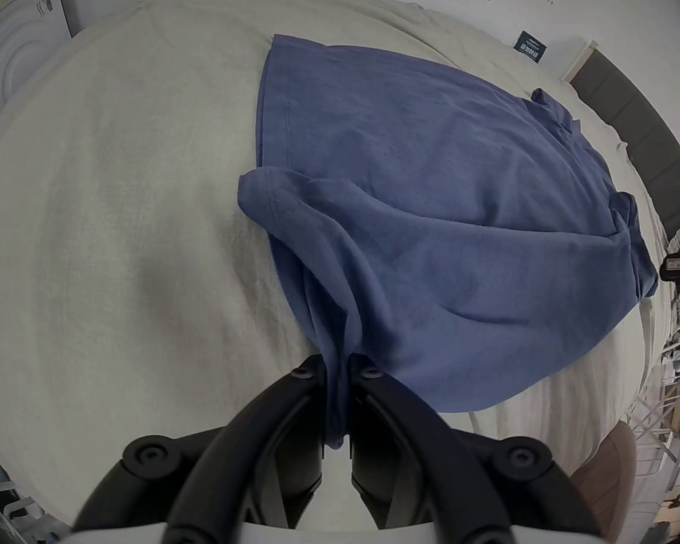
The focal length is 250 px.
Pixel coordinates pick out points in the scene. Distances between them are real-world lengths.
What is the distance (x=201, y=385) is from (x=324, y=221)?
4.04 inches

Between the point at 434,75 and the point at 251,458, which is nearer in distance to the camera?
the point at 251,458

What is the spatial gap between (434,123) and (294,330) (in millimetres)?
202

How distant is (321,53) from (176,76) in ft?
0.50

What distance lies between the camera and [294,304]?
122 millimetres

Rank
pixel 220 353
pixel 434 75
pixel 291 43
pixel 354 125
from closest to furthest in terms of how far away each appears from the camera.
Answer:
1. pixel 220 353
2. pixel 354 125
3. pixel 291 43
4. pixel 434 75

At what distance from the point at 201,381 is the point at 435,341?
0.420 ft

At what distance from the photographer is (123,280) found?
0.11m

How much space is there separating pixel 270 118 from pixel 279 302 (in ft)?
0.44

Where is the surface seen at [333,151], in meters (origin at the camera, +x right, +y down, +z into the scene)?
(-0.004, -0.081, 0.154)

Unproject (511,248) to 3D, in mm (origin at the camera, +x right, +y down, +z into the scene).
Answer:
(123, -14, 152)

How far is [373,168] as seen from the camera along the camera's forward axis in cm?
15.5

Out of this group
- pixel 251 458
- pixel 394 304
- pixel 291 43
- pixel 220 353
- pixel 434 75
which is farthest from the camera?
pixel 434 75

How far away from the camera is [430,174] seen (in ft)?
0.54

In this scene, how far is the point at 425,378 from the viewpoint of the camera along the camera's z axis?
0.427ft

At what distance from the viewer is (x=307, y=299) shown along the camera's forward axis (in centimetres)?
11.9

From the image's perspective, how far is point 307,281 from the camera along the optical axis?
0.394 ft

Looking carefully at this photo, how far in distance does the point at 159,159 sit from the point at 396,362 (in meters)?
0.20

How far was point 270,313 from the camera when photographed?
4.76 inches

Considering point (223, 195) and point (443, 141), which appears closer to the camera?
point (223, 195)

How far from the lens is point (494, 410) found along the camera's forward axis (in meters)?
0.14

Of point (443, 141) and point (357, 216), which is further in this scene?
point (443, 141)

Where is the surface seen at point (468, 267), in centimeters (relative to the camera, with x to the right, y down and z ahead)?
(8.1, -0.1, 14.4)
